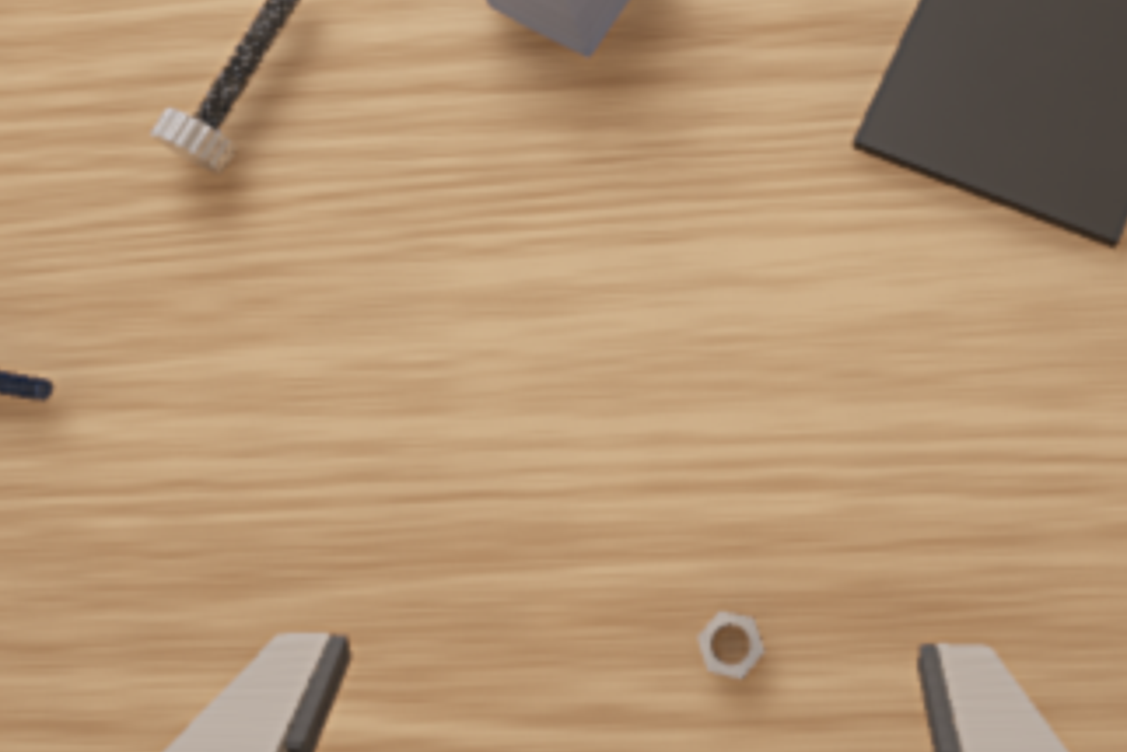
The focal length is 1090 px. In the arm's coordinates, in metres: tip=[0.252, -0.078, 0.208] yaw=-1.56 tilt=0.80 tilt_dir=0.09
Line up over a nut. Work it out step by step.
Nut: at (708, 645)
Going straight down, the gripper lands at: (720, 645)
Error right in the picture: about -0.002 m
Error up in the picture: about 0.000 m
Picture right, in the arm's axes = (cos(yaw), sin(yaw)) = (cos(-1.56), sin(-1.56)) = (0.011, -1.000)
Picture up, in the arm's axes = (-sin(yaw), cos(yaw)) = (1.000, 0.011)
Move = error right * picture right + error up * picture up = -0.002 * (0.011, -1.000) + 0.000 * (1.000, 0.011) = (0.000, 0.002) m
Goal = tip + move = (0.252, -0.078) + (0.000, 0.002) = (0.252, -0.076) m
Distance to move = sqrt(0.000^2 + 0.002^2) = 0.002 m
Lined up already (within 0.02 m)? 0.002 < 0.02, so yes
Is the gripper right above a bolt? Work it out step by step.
Bolt: at (232, 85)
Going straight down, the gripper lands at: (720, 645)
Error right in the picture: about -0.129 m
Error up in the picture: about 0.139 m
Picture right, in the arm's axes = (cos(yaw), sin(yaw)) = (cos(-1.56), sin(-1.56)) = (0.011, -1.000)
Picture up, in the arm's axes = (-sin(yaw), cos(yaw)) = (1.000, 0.011)
Move = error right * picture right + error up * picture up = -0.129 * (0.011, -1.000) + 0.139 * (1.000, 0.011) = (0.138, 0.131) m
Goal = tip + move = (0.252, -0.078) + (0.138, 0.131) = (0.390, 0.053) m
Distance to move = sqrt(0.138^2 + 0.131^2) = 0.190 m
Lined up (within 0.02 m)? 0.190 >= 0.02, so no
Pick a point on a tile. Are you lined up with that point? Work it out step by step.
Tile: at (1034, 82)
Going straight down, the gripper lands at: (720, 645)
Error right in the picture: about 0.077 m
Error up in the picture: about 0.135 m
Picture right, in the arm's axes = (cos(yaw), sin(yaw)) = (cos(-1.56), sin(-1.56)) = (0.011, -1.000)
Picture up, in the arm's axes = (-sin(yaw), cos(yaw)) = (1.000, 0.011)
Move = error right * picture right + error up * picture up = 0.077 * (0.011, -1.000) + 0.135 * (1.000, 0.011) = (0.136, -0.076) m
Goal = tip + move = (0.252, -0.078) + (0.136, -0.076) = (0.388, -0.154) m
Distance to move = sqrt(0.136^2 + (-0.076)^2) = 0.156 m
Lined up (within 0.02 m)? 0.156 >= 0.02, so no
